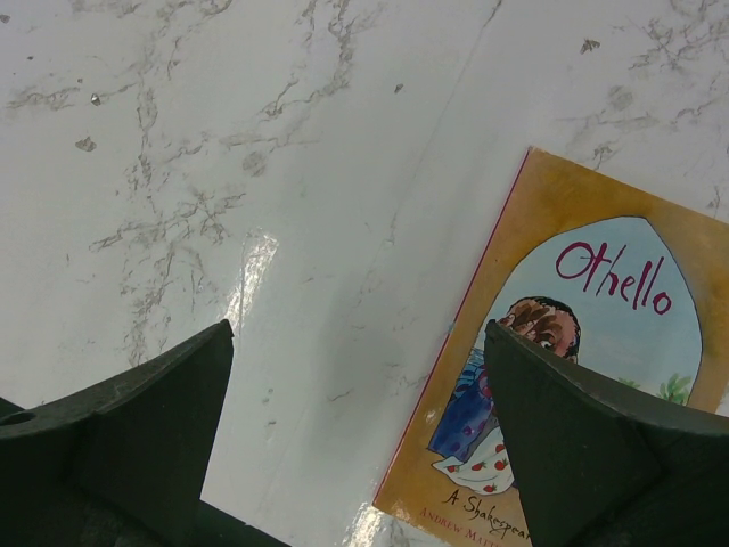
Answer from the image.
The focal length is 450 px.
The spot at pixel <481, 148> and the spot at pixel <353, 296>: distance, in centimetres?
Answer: About 10.2 cm.
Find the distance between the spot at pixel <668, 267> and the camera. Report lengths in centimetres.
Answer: About 21.8 cm.
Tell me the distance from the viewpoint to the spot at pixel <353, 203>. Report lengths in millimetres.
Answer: About 232 mm.
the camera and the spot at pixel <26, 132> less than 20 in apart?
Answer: Yep.
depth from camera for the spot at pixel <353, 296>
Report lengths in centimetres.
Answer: About 22.9 cm.
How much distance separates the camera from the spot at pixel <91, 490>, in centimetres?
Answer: About 7.3 cm.
